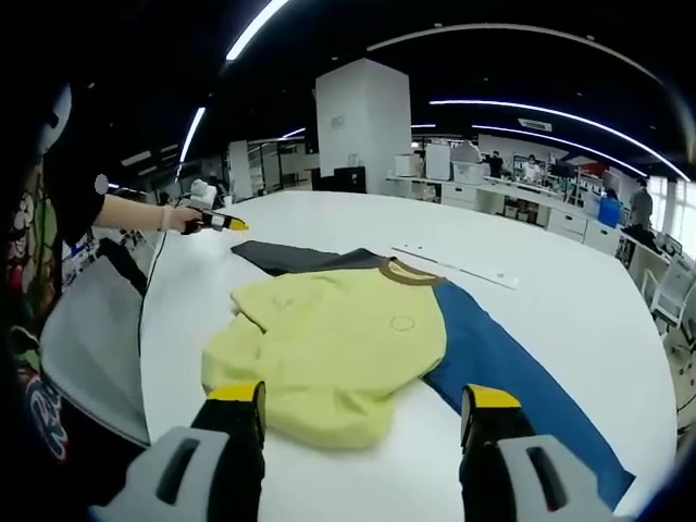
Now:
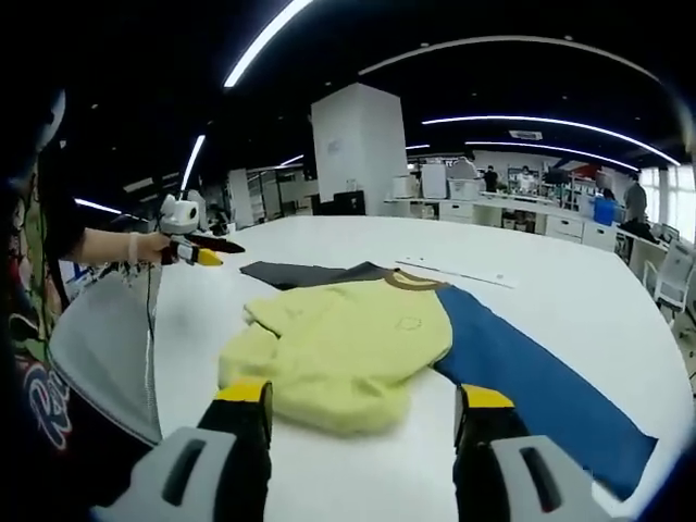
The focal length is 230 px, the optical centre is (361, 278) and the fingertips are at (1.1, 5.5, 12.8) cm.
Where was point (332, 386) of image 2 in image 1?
[315, 397]
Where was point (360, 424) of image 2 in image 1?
[343, 442]
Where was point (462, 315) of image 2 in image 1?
[458, 317]
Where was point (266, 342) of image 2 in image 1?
[251, 338]
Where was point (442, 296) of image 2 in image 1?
[438, 293]
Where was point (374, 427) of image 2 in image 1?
[357, 446]
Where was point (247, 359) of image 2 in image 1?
[230, 358]
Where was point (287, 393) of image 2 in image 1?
[269, 402]
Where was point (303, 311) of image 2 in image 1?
[292, 302]
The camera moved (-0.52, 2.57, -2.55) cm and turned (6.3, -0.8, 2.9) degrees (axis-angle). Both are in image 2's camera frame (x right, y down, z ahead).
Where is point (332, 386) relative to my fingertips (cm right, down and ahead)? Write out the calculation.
Match in image 1: (315, 397)
Lens distortion: too large to triangulate
Estimated depth ≈ 19.3 cm
Right of the camera ≈ -2.6 cm
Down from the camera ≈ 9.9 cm
Offset = (right, down, depth) - fingertips = (-2.6, 9.9, 19.3) - (1.1, 5.5, 12.8) = (-3.7, 4.4, 6.5) cm
Is that point where the fingertips would close? no
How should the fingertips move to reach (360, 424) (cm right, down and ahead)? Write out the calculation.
Match in image 1: (343, 442)
Lens distortion: too large to triangulate
Estimated depth ≈ 16.0 cm
Right of the camera ≈ 0.0 cm
Down from the camera ≈ 11.9 cm
Offset = (right, down, depth) - fingertips = (0.0, 11.9, 16.0) - (1.1, 5.5, 12.8) = (-1.1, 6.4, 3.2) cm
Is that point where the fingertips would close? no
